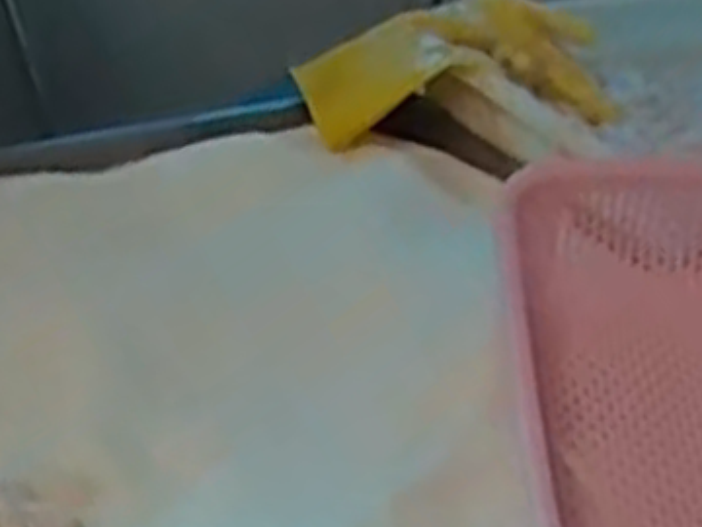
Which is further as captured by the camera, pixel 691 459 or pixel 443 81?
pixel 443 81

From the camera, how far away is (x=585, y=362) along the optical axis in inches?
35.79

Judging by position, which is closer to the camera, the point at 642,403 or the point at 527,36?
the point at 642,403

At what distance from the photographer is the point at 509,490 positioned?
817 millimetres

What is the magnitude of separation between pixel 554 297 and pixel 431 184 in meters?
0.274

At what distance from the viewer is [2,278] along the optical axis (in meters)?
0.992

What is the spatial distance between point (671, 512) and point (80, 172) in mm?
568

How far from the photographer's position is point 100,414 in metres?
0.856

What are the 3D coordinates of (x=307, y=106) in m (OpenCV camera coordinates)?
(-0.039, -0.139, 1.219)

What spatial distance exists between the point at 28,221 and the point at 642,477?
50.1 centimetres

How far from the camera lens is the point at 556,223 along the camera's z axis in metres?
0.909

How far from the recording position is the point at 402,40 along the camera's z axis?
48.74 inches

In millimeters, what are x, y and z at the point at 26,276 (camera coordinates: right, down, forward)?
(-232, 9, 996)

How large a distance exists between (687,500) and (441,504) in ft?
0.572

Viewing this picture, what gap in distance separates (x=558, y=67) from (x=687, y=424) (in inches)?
19.48

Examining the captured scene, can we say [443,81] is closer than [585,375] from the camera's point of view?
No

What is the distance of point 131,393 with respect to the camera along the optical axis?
88.1cm

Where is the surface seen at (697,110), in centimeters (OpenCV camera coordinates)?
(38.4, -17.0, 150.5)

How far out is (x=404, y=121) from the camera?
1.260 m

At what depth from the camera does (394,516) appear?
2.545 feet

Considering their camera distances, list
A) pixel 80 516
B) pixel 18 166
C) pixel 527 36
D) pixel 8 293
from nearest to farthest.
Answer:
pixel 80 516 → pixel 8 293 → pixel 18 166 → pixel 527 36

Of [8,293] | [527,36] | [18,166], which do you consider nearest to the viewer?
[8,293]

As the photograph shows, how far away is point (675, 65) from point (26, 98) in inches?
42.23
